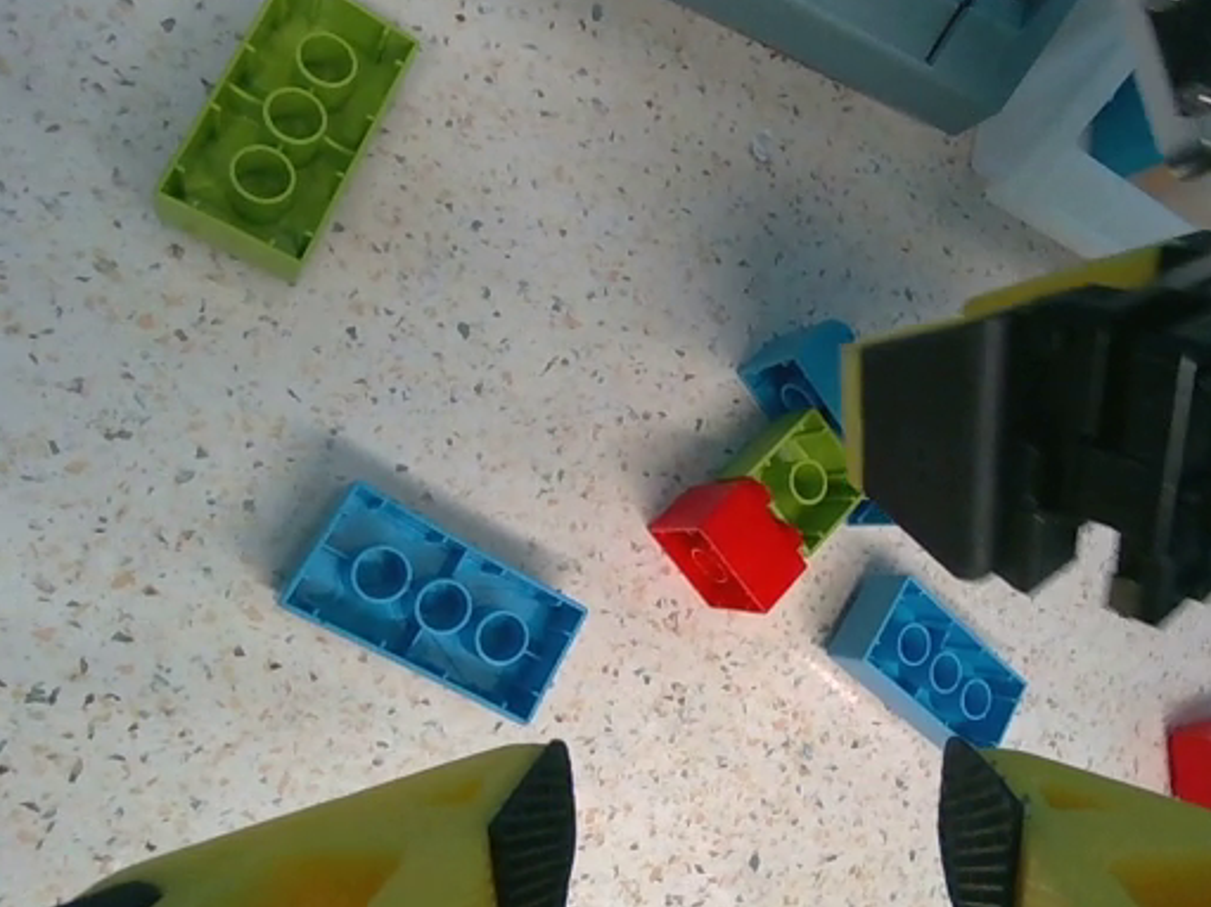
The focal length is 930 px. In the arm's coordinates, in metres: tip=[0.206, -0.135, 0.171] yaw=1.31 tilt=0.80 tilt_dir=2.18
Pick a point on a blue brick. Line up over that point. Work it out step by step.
Blue brick: pixel (385, 581)
Going straight down, the gripper lands at: (425, 659)
Gap right in the picture ≈ -0.010 m
Gap up in the picture ≈ 0.018 m
Picture right, in the arm's axes = (cos(yaw), sin(yaw)) = (cos(1.31), sin(1.31)) = (0.258, 0.966)
Picture up, in the arm's axes = (-sin(yaw), cos(yaw)) = (-0.966, 0.258)
Move = gap right × picture right + gap up × picture up = -0.010 × (0.258, 0.966) + 0.018 × (-0.966, 0.258) = (-0.020, -0.005) m
New position = tip + move = (0.206, -0.135) + (-0.020, -0.005) = (0.186, -0.140) m
Length of the move = √((-0.020)² + (-0.005)²) = 0.021 m
Lined up before moving (within 0.02 m)? 0.021 ≥ 0.02, so no
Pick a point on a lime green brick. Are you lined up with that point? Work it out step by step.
Lime green brick: pixel (259, 174)
Going straight down, the gripper lands at: (425, 659)
Gap right in the picture ≈ -0.040 m
Gap up in the picture ≈ 0.108 m
Picture right, in the arm's axes = (cos(yaw), sin(yaw)) = (cos(1.31), sin(1.31)) = (0.258, 0.966)
Picture up, in the arm's axes = (-sin(yaw), cos(yaw)) = (-0.966, 0.258)
Move = gap right × picture right + gap up × picture up = -0.040 × (0.258, 0.966) + 0.108 × (-0.966, 0.258) = (-0.115, -0.011) m
New position = tip + move = (0.206, -0.135) + (-0.115, -0.011) = (0.091, -0.146) m
Length of the move = √((-0.115)² + (-0.011)²) = 0.116 m
Lined up (within 0.02 m)? 0.116 ≥ 0.02, so no
